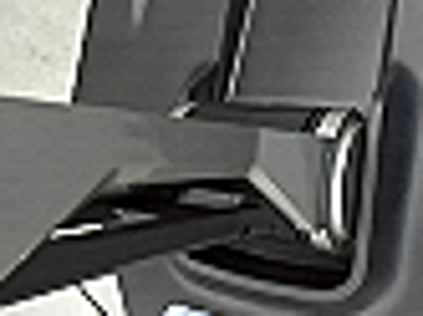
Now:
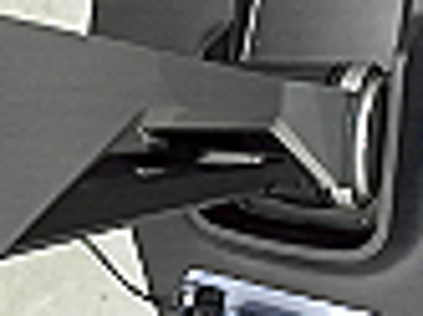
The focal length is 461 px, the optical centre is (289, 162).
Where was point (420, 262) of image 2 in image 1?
[397, 303]
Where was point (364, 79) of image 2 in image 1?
[343, 124]
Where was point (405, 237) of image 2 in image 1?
[380, 278]
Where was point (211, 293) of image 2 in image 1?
out of view
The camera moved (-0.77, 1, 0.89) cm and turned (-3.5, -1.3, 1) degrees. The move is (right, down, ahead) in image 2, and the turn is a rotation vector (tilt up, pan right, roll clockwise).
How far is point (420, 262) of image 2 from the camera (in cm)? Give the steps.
In image 1: (397, 303)
Lens distortion: small
Corrected for the turn = (397, 303) rotated by (3.5, 1.3, -1) degrees = (408, 271)
Shift in x = 408 - 420 = -12 px
Pixels from centre = 408 - 289 = 119 px
Depth = (focal length · move right - pixels from centre · move ahead) / shift = (461 · (-0.77) - 119 · 0.89) / (-12) = (-354.97 - 105.91) / (-12) = -460.88 / (-12) = 38.4 cm
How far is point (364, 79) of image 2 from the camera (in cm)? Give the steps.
In image 1: (343, 124)
Lens distortion: small
Corrected for the turn = (343, 124) rotated by (3.5, 1.3, -1) degrees = (353, 94)
Shift in y = 94 - 79 = 15 px
Pixels from centre = 94 - 162 = -68 px
Depth = (focal length · move down - pixels from centre · move ahead) / shift = (461 · 1 - (-68) · 0.89) / 15 = (461 - (-60.52)) / 15 = 521.52 / 15 = 34.8 cm
